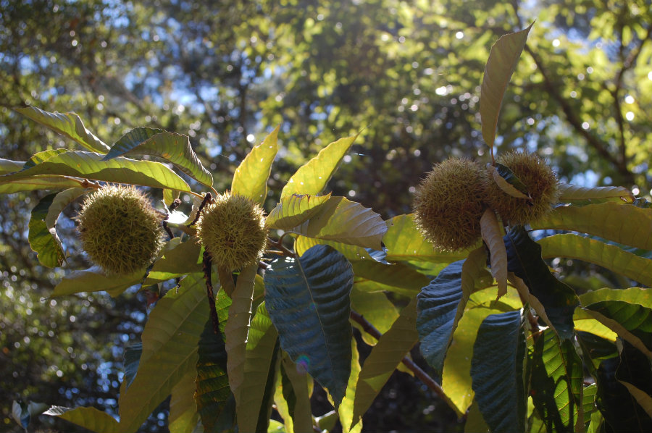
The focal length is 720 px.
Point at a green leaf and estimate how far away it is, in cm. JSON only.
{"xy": [314, 313], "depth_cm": 47.9}
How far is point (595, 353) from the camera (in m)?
0.552
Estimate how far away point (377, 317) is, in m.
0.653
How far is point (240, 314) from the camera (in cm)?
50.5
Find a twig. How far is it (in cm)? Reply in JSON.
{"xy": [211, 292], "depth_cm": 53.9}
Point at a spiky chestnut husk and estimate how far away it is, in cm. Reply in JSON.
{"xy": [450, 204], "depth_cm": 53.5}
